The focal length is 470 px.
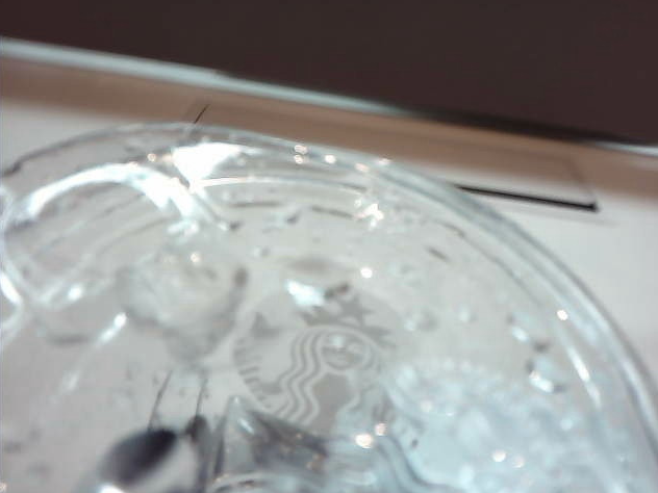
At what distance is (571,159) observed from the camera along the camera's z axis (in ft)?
1.62

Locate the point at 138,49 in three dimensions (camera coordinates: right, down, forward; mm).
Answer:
(-197, -205, 497)

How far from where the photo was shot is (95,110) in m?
0.45

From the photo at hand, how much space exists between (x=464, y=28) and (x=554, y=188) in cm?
17.5

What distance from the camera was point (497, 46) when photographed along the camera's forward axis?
0.46 m

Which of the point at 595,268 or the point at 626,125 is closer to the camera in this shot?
the point at 595,268

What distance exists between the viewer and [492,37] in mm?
455

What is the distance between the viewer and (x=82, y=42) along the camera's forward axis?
1.633ft

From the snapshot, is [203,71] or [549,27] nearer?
[549,27]

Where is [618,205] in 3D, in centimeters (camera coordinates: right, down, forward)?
(26.7, -3.8, 43.2)

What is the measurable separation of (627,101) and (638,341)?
0.990ft

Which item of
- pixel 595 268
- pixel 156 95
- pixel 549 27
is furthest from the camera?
pixel 156 95

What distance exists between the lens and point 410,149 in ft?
1.53

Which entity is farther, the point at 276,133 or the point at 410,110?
the point at 410,110

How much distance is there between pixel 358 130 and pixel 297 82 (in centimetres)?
8.9

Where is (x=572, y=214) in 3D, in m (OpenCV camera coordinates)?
(0.212, -0.028, 0.410)

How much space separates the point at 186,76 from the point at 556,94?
1.279ft

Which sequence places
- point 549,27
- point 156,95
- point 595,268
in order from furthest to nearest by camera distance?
point 156,95 → point 549,27 → point 595,268

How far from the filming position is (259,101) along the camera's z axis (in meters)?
0.51

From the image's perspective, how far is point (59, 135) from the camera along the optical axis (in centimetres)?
40.4

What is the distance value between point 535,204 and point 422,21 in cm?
20.4

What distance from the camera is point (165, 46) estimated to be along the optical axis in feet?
1.61

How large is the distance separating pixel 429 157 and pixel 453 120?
3.59 inches
